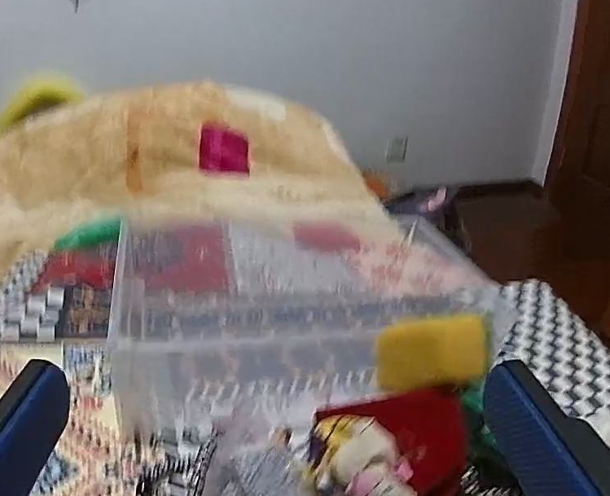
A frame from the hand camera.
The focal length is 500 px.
does pixel (274, 285) sit further than 0.8 metres away from the lens
Options: No | Yes
Answer: No
camera to pixel (174, 310) distance pls
Options: 0.205 metres | 0.109 metres | 0.386 metres
Answer: 0.386 metres
So how far is pixel (96, 230) from pixel (274, 285)?
Options: 0.240 metres | 0.166 metres
Answer: 0.240 metres
Measure pixel (403, 492) to pixel (21, 274), straight line.
Options: 0.439 metres | 0.857 metres | 1.674 metres
Answer: 0.439 metres
Find the depth of pixel (553, 207).
Options: 3.469 metres | 2.228 metres | 1.431 metres | 0.919 metres
Answer: 2.228 metres
From the camera's viewpoint, is pixel (595, 329) closer in than pixel (96, 230)?
Options: Yes | No
Answer: No
distance camera pixel (21, 274)
Options: 0.465 metres | 0.679 metres
Answer: 0.465 metres
Depth estimate for pixel (403, 492), please.
Options: 0.894 metres | 0.423 metres | 0.200 metres | 0.095 metres
Answer: 0.200 metres
